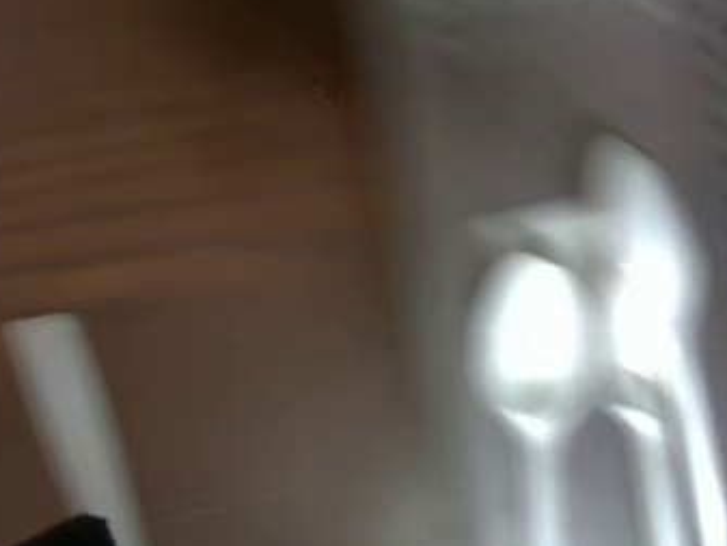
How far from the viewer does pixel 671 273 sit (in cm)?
24.9

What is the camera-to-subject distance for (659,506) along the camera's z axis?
25.2cm

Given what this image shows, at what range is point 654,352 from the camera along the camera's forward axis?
25.0cm

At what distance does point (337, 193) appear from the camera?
255 millimetres

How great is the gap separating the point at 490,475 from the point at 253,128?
0.153 meters

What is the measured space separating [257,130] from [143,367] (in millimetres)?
95

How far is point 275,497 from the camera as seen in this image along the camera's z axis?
258 mm

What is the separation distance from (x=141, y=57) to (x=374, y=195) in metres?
0.094

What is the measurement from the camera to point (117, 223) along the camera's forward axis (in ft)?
0.844

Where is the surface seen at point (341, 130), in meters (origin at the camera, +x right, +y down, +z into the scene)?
(-0.007, -0.050, 0.254)

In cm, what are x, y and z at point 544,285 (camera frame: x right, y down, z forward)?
(6.6, 0.5, 25.2)

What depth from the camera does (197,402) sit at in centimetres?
25.8

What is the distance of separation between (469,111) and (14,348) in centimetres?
18.4

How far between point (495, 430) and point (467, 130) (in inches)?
4.33

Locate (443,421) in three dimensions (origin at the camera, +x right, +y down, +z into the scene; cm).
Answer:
(3.0, 5.5, 25.5)

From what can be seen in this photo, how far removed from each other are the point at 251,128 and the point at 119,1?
0.205ft

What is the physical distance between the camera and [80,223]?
10.14 inches

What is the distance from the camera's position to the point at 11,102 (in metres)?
0.257
